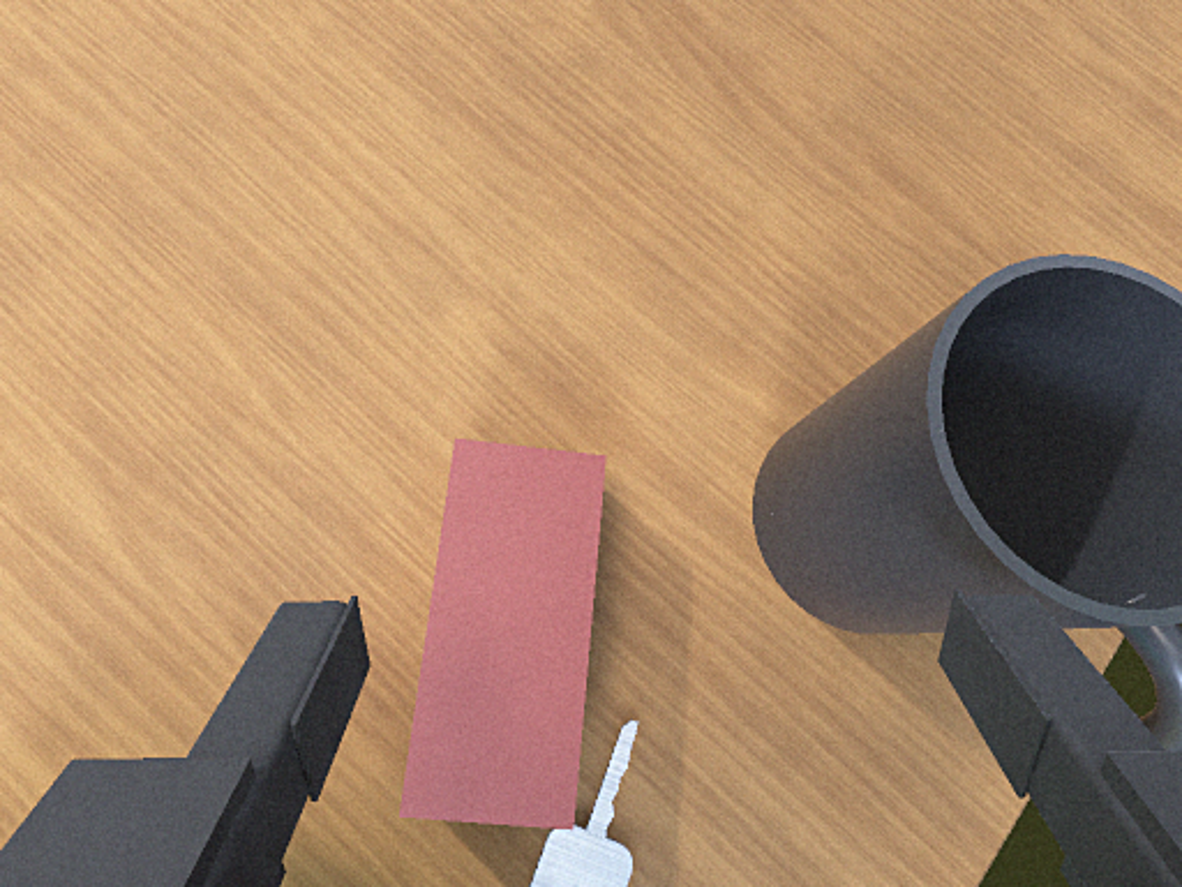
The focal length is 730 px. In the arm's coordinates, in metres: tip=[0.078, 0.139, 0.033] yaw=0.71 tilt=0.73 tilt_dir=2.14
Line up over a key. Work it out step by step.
Key: at (589, 841)
Going straight down, the gripper lands at: (588, 636)
Error right in the picture ≈ 0.000 m
Error up in the picture ≈ -0.057 m
Picture right, in the arm's axes = (cos(yaw), sin(yaw)) = (cos(0.71), sin(0.71)) = (0.758, 0.652)
Picture up, in the arm's axes = (-sin(yaw), cos(yaw)) = (-0.652, 0.758)
Move = error right × picture right + error up × picture up = 0.000 × (0.758, 0.652) + (-0.057) × (-0.652, 0.758) = (0.037, -0.043) m
Goal = tip + move = (0.078, 0.139) + (0.037, -0.043) = (0.115, 0.096) m
Distance to move = √(0.037² + (-0.043)²) = 0.057 m
Lined up to begin with (within 0.02 m)? 0.057 ≥ 0.02, so no
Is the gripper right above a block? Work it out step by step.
Block: at (506, 638)
Going straight down, the gripper lands at: (588, 636)
Error right in the picture ≈ -0.025 m
Error up in the picture ≈ -0.001 m
Picture right, in the arm's axes = (cos(yaw), sin(yaw)) = (cos(0.71), sin(0.71)) = (0.758, 0.652)
Picture up, in the arm's axes = (-sin(yaw), cos(yaw)) = (-0.652, 0.758)
Move = error right × picture right + error up × picture up = -0.025 × (0.758, 0.652) + (-0.001) × (-0.652, 0.758) = (-0.018, -0.017) m
Goal = tip + move = (0.078, 0.139) + (-0.018, -0.017) = (0.060, 0.122) m
Distance to move = √((-0.018)² + (-0.017)²) = 0.025 m
Lined up (within 0.02 m)? 0.025 ≥ 0.02, so no
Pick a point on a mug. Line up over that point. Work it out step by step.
Mug: at (1026, 451)
Going straight down, the gripper lands at: (588, 636)
Error right in the picture ≈ 0.126 m
Error up in the picture ≈ 0.051 m
Picture right, in the arm's axes = (cos(yaw), sin(yaw)) = (cos(0.71), sin(0.71)) = (0.758, 0.652)
Picture up, in the arm's axes = (-sin(yaw), cos(yaw)) = (-0.652, 0.758)
Move = error right × picture right + error up × picture up = 0.126 × (0.758, 0.652) + 0.051 × (-0.652, 0.758) = (0.062, 0.121) m
Goal = tip + move = (0.078, 0.139) + (0.062, 0.121) = (0.140, 0.260) m
Distance to move = √(0.062² + 0.121²) = 0.136 m
Lined up to begin with (within 0.02 m)? 0.136 ≥ 0.02, so no
